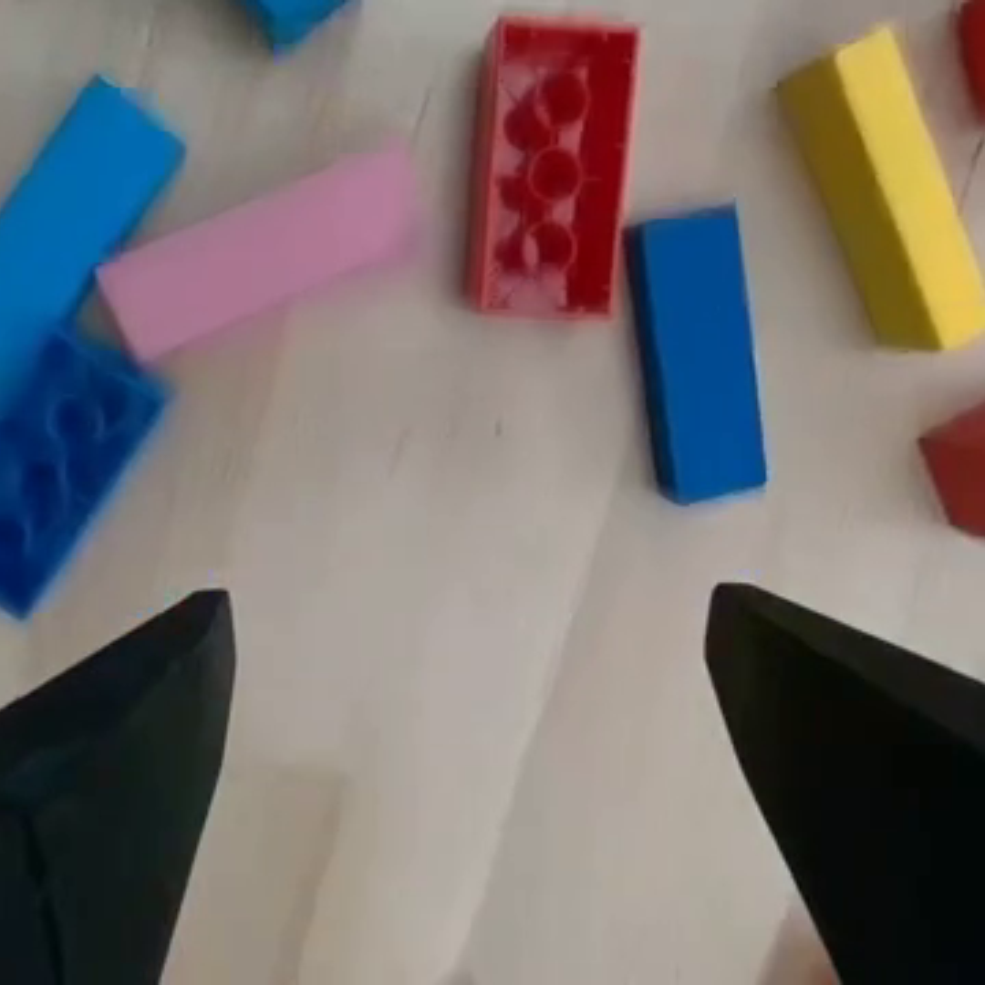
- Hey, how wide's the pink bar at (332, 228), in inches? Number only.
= 0.9
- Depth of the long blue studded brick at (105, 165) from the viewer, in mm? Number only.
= 199
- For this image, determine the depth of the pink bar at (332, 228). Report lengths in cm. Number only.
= 20.6
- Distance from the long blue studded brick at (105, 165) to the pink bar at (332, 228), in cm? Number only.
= 5.3
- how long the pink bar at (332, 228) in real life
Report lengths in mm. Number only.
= 75
